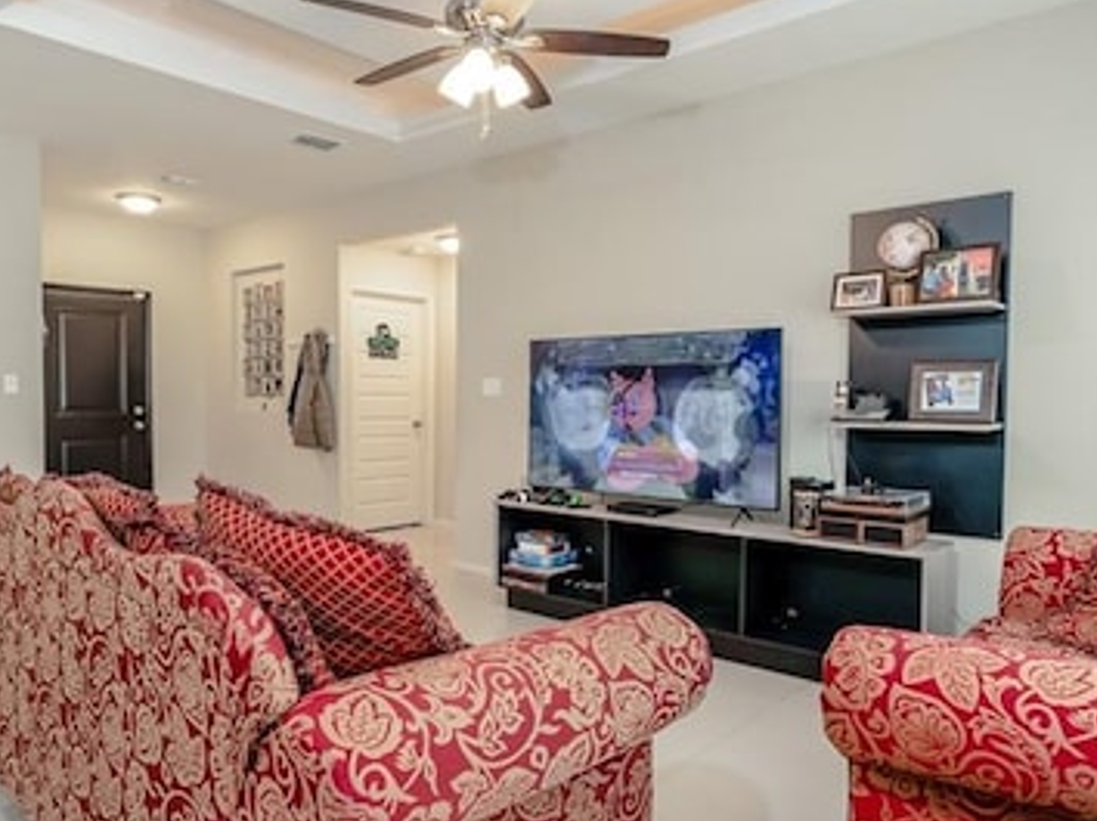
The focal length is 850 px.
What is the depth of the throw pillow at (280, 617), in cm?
132.0
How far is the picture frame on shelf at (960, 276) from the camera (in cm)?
330.7
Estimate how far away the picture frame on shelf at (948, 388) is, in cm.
340.8
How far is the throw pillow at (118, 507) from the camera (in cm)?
178.6
